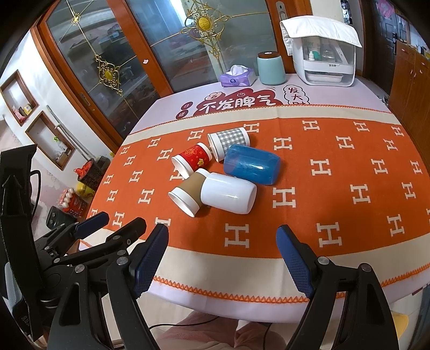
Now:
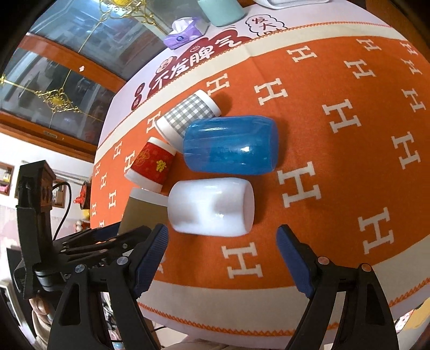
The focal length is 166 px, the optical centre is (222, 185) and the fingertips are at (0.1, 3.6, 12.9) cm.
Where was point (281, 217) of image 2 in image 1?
[269, 212]
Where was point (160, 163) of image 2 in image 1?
[201, 160]
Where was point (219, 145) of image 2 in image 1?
[246, 161]
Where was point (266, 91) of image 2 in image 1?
[280, 143]
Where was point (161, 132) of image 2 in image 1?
[212, 142]
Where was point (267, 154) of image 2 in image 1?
[271, 175]
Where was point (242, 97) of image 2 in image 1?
[264, 142]
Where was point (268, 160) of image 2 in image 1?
[271, 179]
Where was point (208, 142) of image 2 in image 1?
[240, 158]
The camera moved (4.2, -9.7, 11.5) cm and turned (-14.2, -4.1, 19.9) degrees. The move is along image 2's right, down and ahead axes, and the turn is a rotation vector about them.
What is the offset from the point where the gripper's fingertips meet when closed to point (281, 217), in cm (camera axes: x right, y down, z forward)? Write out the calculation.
Match in image 1: (269, 212)
Lens distortion: small
Without the rotation = (269, 212) rotated by (14.2, 4.1, -19.9) degrees = (282, 151)
Shift in y = 151 - 217 = -66 px
Pixels from centre = 151 - 185 = -34 px
Depth = (focal length · move down - pixels from centre · move ahead) / shift = (166 · (-9.7) - (-34) · 11.5) / (-66) = (-1610.2 - (-391)) / (-66) = -1219.2 / (-66) = 18.5 cm
Right of the camera ≈ 7.1 cm
Down from the camera ≈ 3.8 cm
From the fingertips = (right, down, depth) - fingertips = (7.1, 3.8, 18.5) - (0.1, 3.6, 12.9) = (7.0, 0.2, 5.6) cm
Would the fingertips close on that exact spot? no
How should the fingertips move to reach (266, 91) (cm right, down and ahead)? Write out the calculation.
Match in image 1: (280, 143)
Lens distortion: too large to triangulate
Depth ≈ 22.1 cm
Right of the camera ≈ 6.9 cm
Down from the camera ≈ -14.5 cm
From the fingertips = (right, down, depth) - fingertips = (6.9, -14.5, 22.1) - (0.1, 3.6, 12.9) = (6.8, -18.1, 9.2) cm
Would the fingertips close on that exact spot? no
